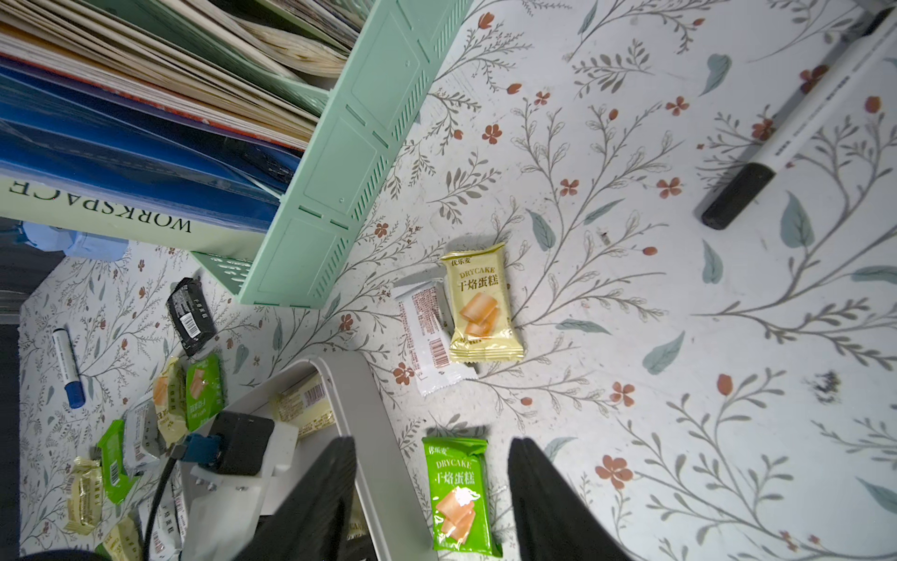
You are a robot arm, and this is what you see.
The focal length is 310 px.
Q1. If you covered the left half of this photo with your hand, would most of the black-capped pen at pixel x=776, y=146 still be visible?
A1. yes

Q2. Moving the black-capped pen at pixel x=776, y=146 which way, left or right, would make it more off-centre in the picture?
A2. right

